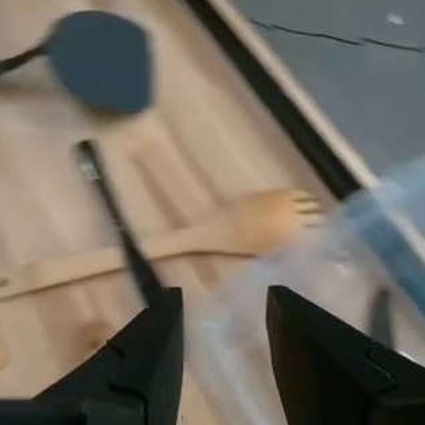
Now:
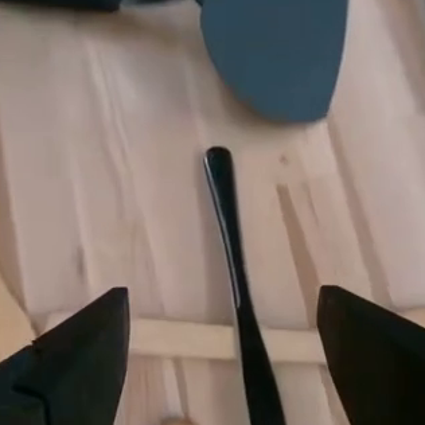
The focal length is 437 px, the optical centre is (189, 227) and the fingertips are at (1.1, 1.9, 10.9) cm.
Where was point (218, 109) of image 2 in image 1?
[81, 120]
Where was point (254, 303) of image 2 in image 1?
[128, 227]
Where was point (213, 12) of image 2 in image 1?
[59, 56]
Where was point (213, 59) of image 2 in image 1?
[67, 86]
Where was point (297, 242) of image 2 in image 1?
[152, 183]
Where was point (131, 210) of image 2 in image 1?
[34, 200]
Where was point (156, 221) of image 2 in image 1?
[50, 197]
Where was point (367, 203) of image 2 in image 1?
[193, 148]
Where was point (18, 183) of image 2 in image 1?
out of view
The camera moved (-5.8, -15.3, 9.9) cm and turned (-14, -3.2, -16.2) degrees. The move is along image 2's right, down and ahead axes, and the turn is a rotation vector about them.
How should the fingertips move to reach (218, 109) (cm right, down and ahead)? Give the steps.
Match in image 1: (81, 120)
Lens distortion: small
Corrected for the turn = (81, 120) rotated by (14, 3.2, 16.2) degrees = (150, -26)
Shift in y = -26 − 109 = -135 px
Pixels from centre = -26 − 227 = -253 px
Depth = (focal length × move down − pixels from centre × move ahead) ÷ shift = (437 × (-15.3) − (-253) × 9.9) ÷ (-135) = (-6686.1 − (-2504.7)) ÷ (-135) = -4181.4 ÷ (-135) = 31.0 cm
Right of the camera = (x − centre x) × depth ÷ focal length = (218 − 189) × 31.0 ÷ 437 = 2.1 cm
Down from the camera = (y − centre y) × depth ÷ focal length = (109 − 227) × 31.0 ÷ 437 = -8.4 cm
Offset = (right, down, depth) − fingertips = (2.1, -8.4, 31.0) − (1.1, 1.9, 10.9) = (1.0, -10.3, 20.1) cm
Between the fingers? no
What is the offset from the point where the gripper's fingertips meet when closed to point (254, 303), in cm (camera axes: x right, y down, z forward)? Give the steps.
Match in image 1: (128, 227)
Lens distortion: small
Corrected for the turn = (128, 227) rotated by (14, 3.2, 16.2) degrees = (169, 105)
Shift in y = 105 − 303 = -198 px
Pixels from centre = 105 − 227 = -122 px
Depth = (focal length × move down − pixels from centre × move ahead) ÷ shift = (437 × (-15.3) − (-122) × 9.9) ÷ (-198) = (-6686.1 − (-1207.8)) ÷ (-198) = -5478.3 ÷ (-198) = 27.7 cm
Right of the camera = (x − centre x) × depth ÷ focal length = (254 − 189) × 27.7 ÷ 437 = 4.1 cm
Down from the camera = (y − centre y) × depth ÷ focal length = (303 − 227) × 27.7 ÷ 437 = 4.8 cm
Offset = (right, down, depth) − fingertips = (4.1, 4.8, 27.7) − (1.1, 1.9, 10.9) = (3.0, 2.9, 16.8) cm
Between the fingers? no
